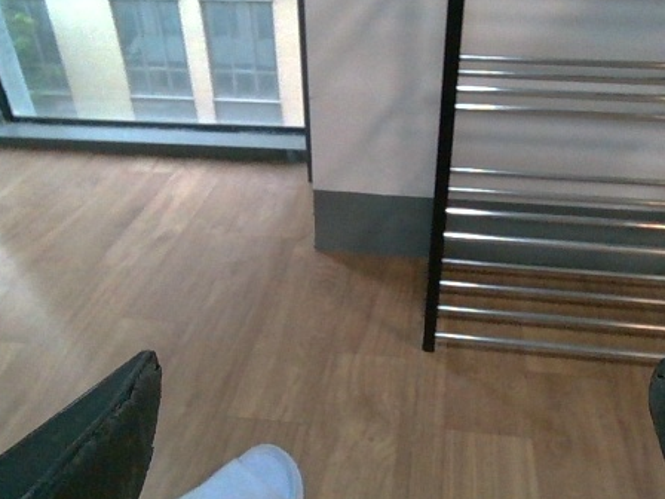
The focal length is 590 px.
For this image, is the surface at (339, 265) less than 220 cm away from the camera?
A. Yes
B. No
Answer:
A. Yes
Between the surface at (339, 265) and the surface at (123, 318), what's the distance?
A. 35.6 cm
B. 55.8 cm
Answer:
A. 35.6 cm
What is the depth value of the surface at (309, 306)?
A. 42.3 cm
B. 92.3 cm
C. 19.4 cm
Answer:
B. 92.3 cm
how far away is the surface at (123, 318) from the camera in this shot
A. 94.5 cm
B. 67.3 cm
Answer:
A. 94.5 cm
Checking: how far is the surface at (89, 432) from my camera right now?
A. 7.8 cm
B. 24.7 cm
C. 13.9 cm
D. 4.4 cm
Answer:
A. 7.8 cm
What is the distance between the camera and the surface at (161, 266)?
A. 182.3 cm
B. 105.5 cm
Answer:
B. 105.5 cm
